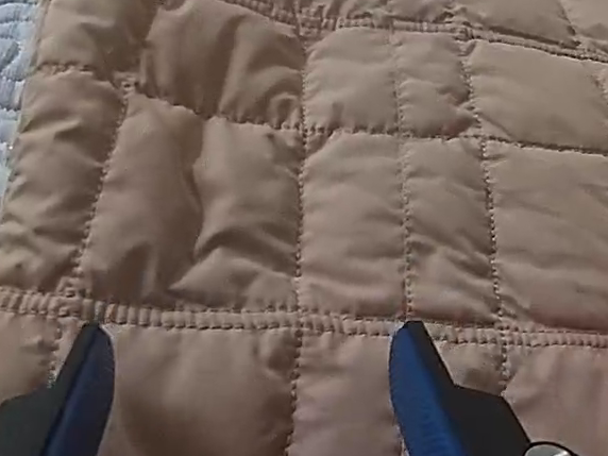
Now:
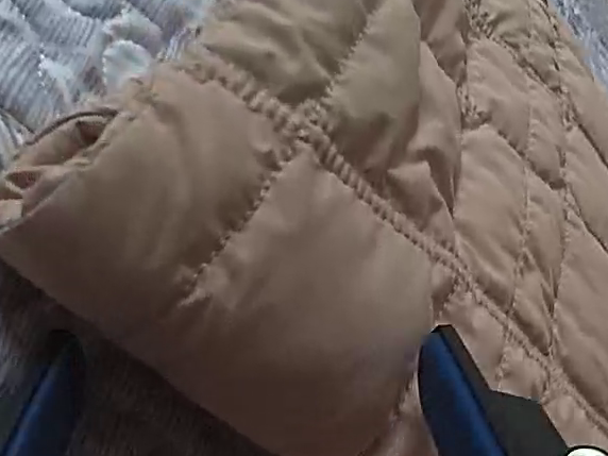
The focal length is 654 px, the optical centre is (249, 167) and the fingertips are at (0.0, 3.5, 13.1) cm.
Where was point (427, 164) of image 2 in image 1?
[222, 248]
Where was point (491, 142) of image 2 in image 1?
[339, 152]
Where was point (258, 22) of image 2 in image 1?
[9, 240]
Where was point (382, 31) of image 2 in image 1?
[117, 170]
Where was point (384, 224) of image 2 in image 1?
[183, 333]
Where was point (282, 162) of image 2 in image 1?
[56, 341]
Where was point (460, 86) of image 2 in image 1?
[283, 121]
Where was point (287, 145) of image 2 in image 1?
[55, 326]
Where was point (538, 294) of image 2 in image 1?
[449, 272]
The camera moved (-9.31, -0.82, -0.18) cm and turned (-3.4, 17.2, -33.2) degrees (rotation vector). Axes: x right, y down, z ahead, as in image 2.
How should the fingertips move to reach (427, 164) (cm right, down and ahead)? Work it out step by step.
In image 1: (222, 248)
Lens distortion: small
Corrected for the turn = (222, 248) rotated by (3.4, -17.2, 33.2) degrees = (-4, 127)
Shift in x = -4 − 427 = -431 px
Pixels from centre = -4 − 249 = -253 px
Depth = (focal length × move right − pixels from centre × move ahead) / shift = (654 × (-9.31) − (-253) × (-0.18)) / (-431) = (-6088.74 − 45.54) / (-431) = -6134.28 / (-431) = 14.2 cm
Right of the camera = (x − centre x) × depth / focal length = (427 − 249) × 14.2 / 654 = 3.9 cm
Down from the camera = (y − centre y) × depth / focal length = (164 − 167) × 14.2 / 654 = -0.1 cm
Offset = (right, down, depth) − fingertips = (3.9, -0.1, 14.2) − (0.0, 3.5, 13.1) = (3.9, -3.6, 1.1) cm
Between the fingers? no
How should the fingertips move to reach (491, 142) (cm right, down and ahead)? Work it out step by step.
In image 1: (339, 152)
Lens distortion: small
Corrected for the turn = (339, 152) rotated by (3.4, -17.2, 33.2) degrees = (157, 111)
Shift in x = 157 − 491 = -334 px
Pixels from centre = 157 − 249 = -92 px
Depth = (focal length × move right − pixels from centre × move ahead) / shift = (654 × (-9.31) − (-92) × (-0.18)) / (-334) = (-6088.74 − 16.56) / (-334) = -6105.3 / (-334) = 18.3 cm
Right of the camera ≈ 7.1 cm
Down from the camera ≈ -0.7 cm
Offset = (right, down, depth) − fingertips = (7.1, -0.7, 18.3) − (0.0, 3.5, 13.1) = (7.1, -4.2, 5.2) cm
Between the fingers? no
